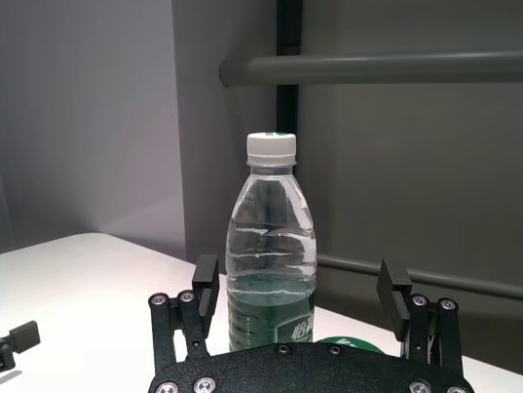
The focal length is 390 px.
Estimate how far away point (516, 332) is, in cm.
82.4
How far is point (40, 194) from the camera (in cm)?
82.1
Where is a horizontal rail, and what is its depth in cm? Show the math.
Pixel: (398, 68)
Edges: (401, 56), (402, 83)
Apparent size = sqrt((402 - 401)^2 + (83 - 56)^2) = 27 px
True size ≈ 4.0 cm
Distance = focal length * true size / apparent size = 390 * 4.0 / 27 = 57.8 cm
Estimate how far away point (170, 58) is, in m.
0.581
